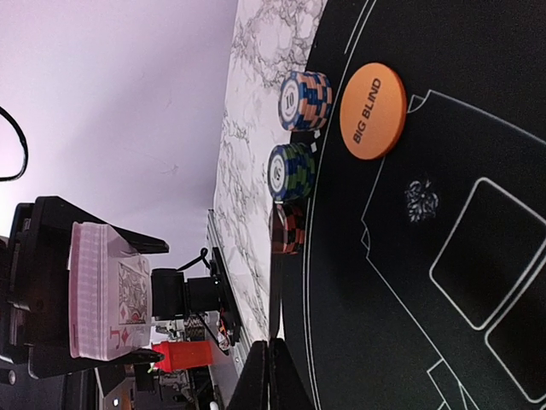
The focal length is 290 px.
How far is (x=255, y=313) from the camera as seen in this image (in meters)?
0.337

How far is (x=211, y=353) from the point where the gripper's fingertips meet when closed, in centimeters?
77.5

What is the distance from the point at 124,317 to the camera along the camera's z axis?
0.128 metres

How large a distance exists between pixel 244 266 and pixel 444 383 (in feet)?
1.016

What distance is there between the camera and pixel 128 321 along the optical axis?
133 millimetres

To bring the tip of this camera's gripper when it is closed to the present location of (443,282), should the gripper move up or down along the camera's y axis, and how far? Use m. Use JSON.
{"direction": "up", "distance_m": 0.021}

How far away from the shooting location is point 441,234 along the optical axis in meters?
0.099

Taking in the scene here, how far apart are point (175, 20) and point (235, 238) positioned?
0.389 metres

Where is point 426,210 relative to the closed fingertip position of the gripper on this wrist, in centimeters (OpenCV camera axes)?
(6.4, -4.9, 1.3)

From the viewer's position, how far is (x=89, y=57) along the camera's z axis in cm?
42.4

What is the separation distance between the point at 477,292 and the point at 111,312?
5.80 inches

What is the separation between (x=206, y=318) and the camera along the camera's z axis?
2.086ft

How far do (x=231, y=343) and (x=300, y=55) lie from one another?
0.422 metres

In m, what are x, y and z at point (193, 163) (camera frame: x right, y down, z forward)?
(-0.155, -0.083, 0.610)

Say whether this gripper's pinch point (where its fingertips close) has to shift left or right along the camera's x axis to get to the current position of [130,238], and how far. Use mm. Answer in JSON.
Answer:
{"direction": "left", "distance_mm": 81}

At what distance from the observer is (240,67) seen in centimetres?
39.7

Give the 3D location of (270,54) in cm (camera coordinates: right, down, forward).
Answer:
(0.5, -15.2, 27.7)

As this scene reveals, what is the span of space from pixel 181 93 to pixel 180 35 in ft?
0.367

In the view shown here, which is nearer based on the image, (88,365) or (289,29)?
(88,365)

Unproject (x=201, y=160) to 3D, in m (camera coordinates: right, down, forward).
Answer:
(-0.137, -0.091, 0.611)

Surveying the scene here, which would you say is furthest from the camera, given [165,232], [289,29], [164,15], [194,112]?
[165,232]

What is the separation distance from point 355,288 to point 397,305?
1.33 inches

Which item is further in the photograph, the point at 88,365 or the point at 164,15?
the point at 164,15

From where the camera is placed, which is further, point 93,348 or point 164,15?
point 164,15

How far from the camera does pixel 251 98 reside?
345 mm

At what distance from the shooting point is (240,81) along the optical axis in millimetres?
392

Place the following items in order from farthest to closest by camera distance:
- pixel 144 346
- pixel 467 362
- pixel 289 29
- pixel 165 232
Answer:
pixel 165 232, pixel 289 29, pixel 144 346, pixel 467 362
